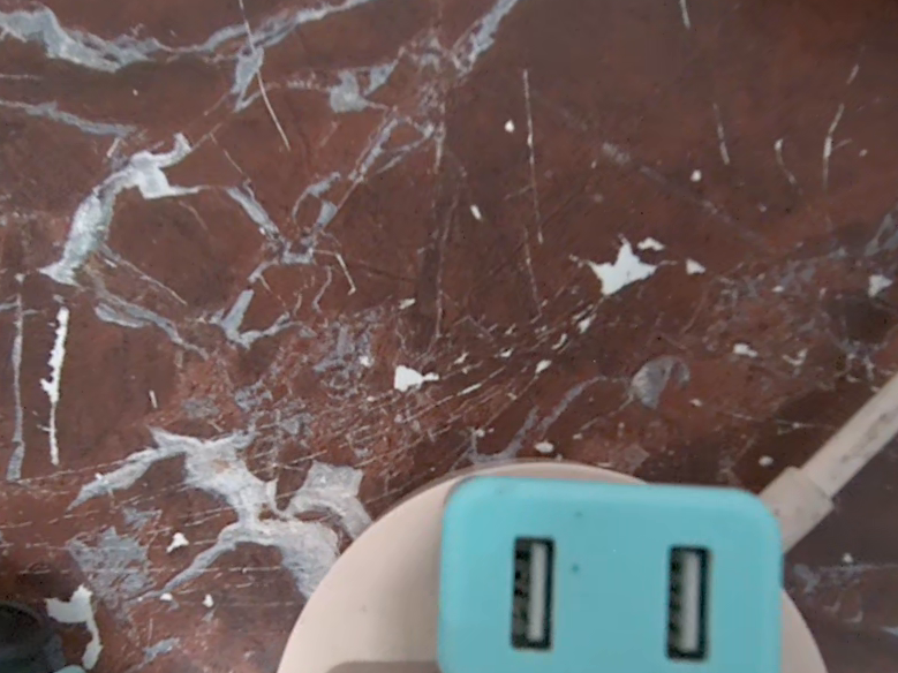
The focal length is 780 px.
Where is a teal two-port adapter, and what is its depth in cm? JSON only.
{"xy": [611, 590], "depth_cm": 9.2}
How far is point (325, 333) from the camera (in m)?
0.171
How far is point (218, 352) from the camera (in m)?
0.173
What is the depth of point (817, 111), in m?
0.163
